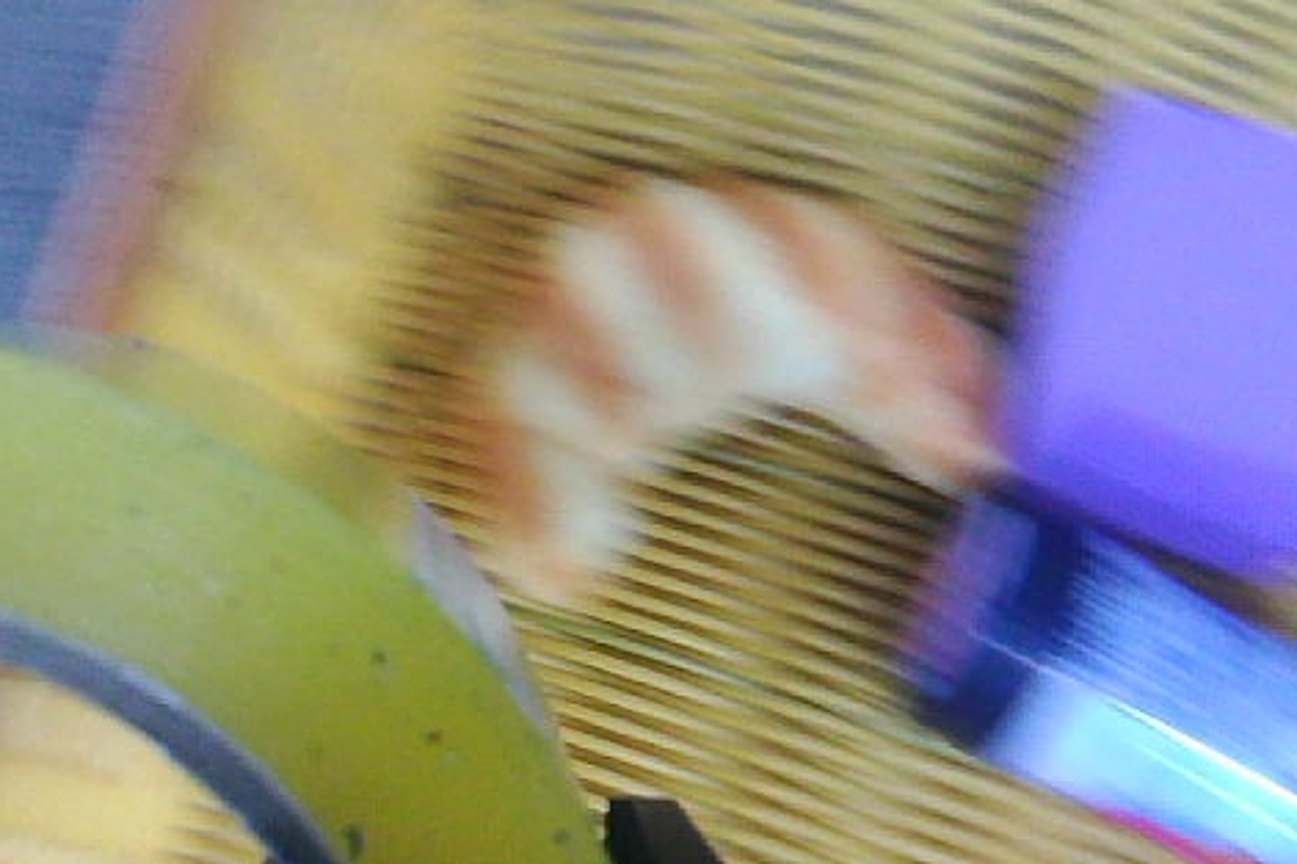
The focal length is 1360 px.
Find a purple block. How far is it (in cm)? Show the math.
Location: (1196, 387)
Opposite edges: (1186, 554), (1228, 117)
Span in the image = √((1228 − 1186)² + (554 − 117)²) = 439 px
True span ≈ 8.0 cm
Distance from the camera = focal length × true span / span in the image = 1360 × 8.0 / 439 = 24.8 cm
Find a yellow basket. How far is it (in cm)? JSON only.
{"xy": [384, 106], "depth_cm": 27.2}
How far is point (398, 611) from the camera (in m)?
0.08
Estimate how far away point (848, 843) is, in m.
0.28
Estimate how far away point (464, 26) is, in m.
0.29
